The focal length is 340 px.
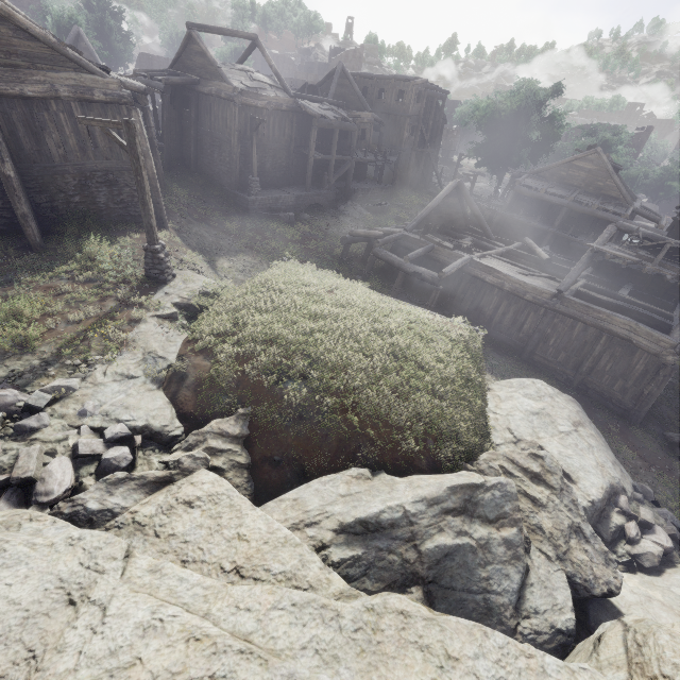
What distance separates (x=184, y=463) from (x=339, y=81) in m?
36.5

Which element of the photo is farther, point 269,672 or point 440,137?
point 440,137

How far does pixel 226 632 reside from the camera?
4277 millimetres

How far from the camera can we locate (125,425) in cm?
733

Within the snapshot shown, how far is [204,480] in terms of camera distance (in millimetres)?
6645

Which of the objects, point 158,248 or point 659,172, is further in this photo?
point 659,172

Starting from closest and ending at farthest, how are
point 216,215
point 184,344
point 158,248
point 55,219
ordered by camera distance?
point 184,344 < point 158,248 < point 55,219 < point 216,215

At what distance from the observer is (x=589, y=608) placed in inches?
314

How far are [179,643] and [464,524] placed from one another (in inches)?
206

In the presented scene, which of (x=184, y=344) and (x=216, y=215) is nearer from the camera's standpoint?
(x=184, y=344)

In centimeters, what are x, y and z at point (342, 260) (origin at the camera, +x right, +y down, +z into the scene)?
(17, -506, 2175)

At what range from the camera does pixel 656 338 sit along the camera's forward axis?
45.1ft

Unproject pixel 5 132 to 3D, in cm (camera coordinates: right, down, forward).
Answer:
(-1190, -740, 1211)

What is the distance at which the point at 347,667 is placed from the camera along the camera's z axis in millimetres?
4137

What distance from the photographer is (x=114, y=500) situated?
6.04 metres

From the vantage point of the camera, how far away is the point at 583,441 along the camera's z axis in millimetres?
11664

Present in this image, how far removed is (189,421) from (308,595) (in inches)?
195

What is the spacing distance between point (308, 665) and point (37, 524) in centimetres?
460

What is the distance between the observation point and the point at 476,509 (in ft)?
23.2

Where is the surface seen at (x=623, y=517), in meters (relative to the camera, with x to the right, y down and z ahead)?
(8.38, 5.27, 10.06)

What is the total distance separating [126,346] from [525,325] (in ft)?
55.7

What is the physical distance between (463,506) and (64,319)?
11.2 m

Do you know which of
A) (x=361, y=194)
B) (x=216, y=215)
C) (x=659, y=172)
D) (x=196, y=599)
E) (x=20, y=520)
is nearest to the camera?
(x=196, y=599)
